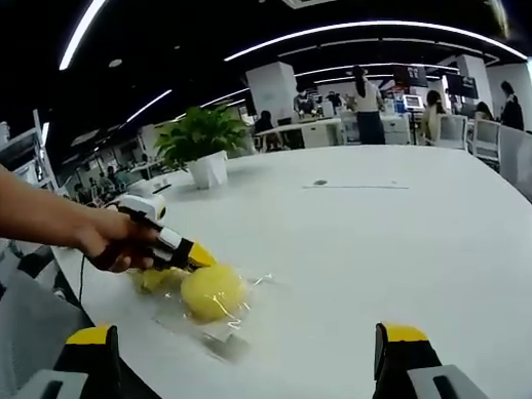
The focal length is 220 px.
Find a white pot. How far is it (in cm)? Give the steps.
Location: (207, 169)
Edge pixels: (193, 177), (225, 166)
Apparent size = sqrt((225 - 193)**2 + (177 - 166)**2) = 34 px
Real size ~ 13.5 cm
Distance from the camera = focal length * real size / apparent size = 220 * 13.5 / 34 = 87.4 cm
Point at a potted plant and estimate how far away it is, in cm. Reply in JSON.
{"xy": [194, 140], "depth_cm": 66.7}
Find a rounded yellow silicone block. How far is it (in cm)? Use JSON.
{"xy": [212, 290], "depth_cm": 25.0}
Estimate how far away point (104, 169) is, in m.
4.974
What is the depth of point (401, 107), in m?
3.368
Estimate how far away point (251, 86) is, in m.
4.891
